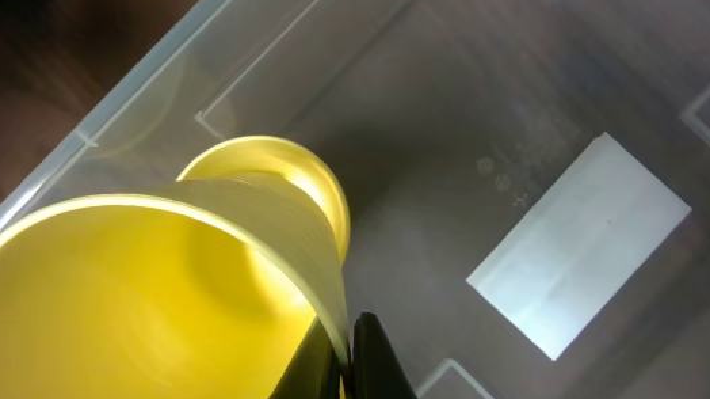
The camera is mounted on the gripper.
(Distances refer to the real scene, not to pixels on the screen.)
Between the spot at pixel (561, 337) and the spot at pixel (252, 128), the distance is 9.0 inches.
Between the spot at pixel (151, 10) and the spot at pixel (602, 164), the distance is 11.7 inches.
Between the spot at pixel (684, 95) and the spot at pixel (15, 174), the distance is 16.6 inches.
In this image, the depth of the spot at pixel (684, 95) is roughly 10.7 inches.
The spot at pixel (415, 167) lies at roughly 10.7 inches from the camera.
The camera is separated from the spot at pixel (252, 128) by 10.7 inches.
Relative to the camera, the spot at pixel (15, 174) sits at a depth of 10.6 inches.
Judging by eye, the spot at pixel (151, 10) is 10.6 inches from the camera.
